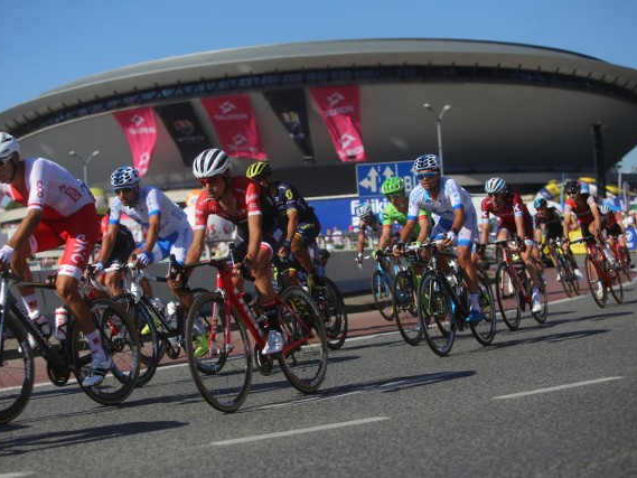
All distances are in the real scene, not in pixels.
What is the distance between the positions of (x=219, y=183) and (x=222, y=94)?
71.0 m

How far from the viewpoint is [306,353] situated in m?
7.70

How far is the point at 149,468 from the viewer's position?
5.05 m

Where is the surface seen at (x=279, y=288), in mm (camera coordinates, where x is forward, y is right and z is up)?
(10832, -452, -568)

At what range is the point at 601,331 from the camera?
1107 cm

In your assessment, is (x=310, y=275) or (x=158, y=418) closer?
(x=158, y=418)

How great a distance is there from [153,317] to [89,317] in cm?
152

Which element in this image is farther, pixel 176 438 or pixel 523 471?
pixel 176 438

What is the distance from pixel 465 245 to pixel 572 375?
3.14 m

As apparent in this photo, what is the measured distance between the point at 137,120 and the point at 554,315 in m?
65.9

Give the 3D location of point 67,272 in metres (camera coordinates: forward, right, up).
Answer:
(7.28, -1.95, -0.26)

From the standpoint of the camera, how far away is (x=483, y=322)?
1052 centimetres

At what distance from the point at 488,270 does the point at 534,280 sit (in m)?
21.0

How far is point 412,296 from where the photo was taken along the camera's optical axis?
1075 centimetres

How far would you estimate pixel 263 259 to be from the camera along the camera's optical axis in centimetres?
737

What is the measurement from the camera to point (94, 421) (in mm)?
6867

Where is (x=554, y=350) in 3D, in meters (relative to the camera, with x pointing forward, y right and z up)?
(9.55, 2.39, -1.13)

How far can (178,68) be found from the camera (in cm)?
7626

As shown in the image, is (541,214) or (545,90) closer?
(541,214)

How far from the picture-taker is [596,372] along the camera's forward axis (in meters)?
7.79

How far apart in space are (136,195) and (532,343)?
4.61 meters

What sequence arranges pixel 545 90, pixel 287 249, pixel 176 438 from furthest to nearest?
1. pixel 545 90
2. pixel 287 249
3. pixel 176 438

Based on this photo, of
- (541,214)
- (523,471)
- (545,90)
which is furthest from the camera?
(545,90)
